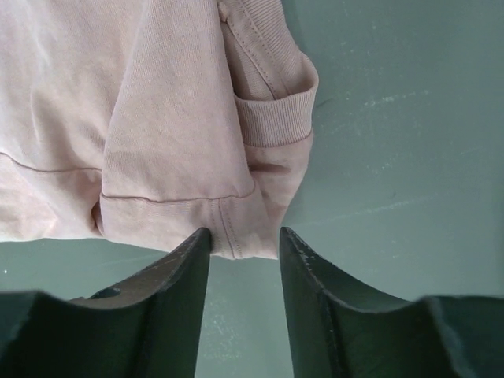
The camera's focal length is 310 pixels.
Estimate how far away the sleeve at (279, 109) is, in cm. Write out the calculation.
True size ≈ 3.3 cm
Edges: (239, 117), (312, 103)
Size in the image = √((312 - 239)² + (117 - 103)²) = 74 px
Depth = focal length × true size / size in the image = 310 × 3.3 / 74 = 13.8 cm
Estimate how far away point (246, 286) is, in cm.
21.1
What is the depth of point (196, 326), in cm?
10.6
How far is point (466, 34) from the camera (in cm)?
13.3
